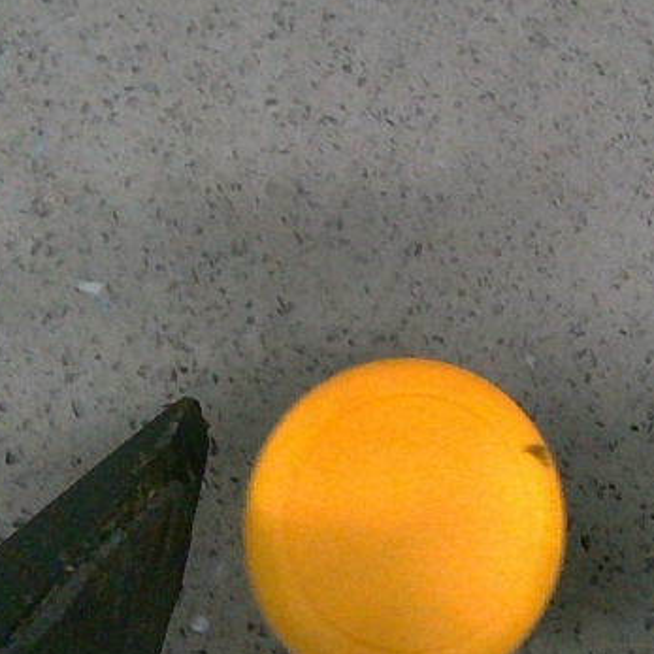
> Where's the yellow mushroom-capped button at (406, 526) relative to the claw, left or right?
Left
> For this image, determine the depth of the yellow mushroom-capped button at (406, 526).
8.3cm
